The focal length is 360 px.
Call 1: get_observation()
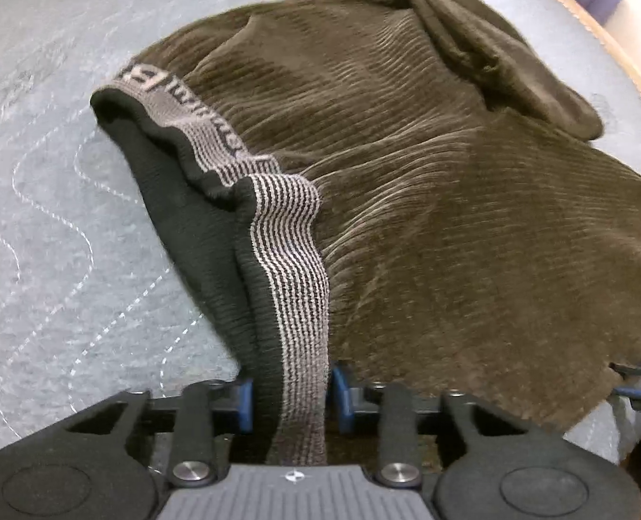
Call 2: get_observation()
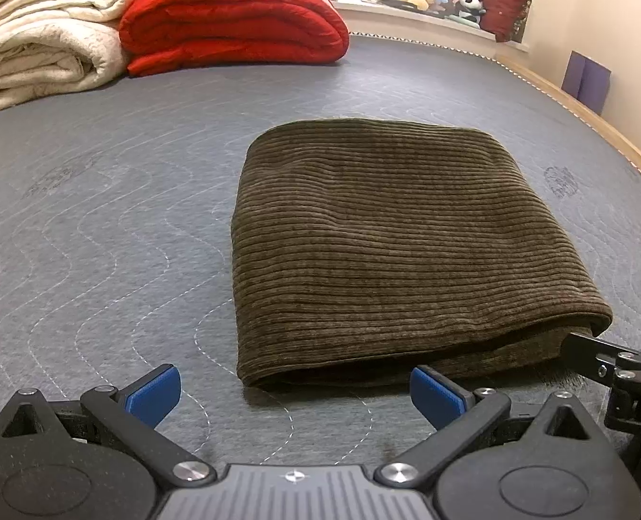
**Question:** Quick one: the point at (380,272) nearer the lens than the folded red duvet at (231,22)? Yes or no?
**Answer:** yes

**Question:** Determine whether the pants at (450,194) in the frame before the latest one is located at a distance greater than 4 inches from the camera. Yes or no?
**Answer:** yes

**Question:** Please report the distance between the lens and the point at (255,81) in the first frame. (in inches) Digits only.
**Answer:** 8.3

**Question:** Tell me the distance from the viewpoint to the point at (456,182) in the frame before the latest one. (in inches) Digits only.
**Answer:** 8.7

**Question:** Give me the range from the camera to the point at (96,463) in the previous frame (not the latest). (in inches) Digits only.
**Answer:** 2.0

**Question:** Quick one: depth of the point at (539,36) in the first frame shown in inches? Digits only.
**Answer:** 18.2

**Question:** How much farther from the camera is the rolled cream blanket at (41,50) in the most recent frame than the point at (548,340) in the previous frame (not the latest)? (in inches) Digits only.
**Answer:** 14.4

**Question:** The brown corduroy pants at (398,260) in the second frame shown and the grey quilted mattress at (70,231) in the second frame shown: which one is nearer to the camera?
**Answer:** brown corduroy pants

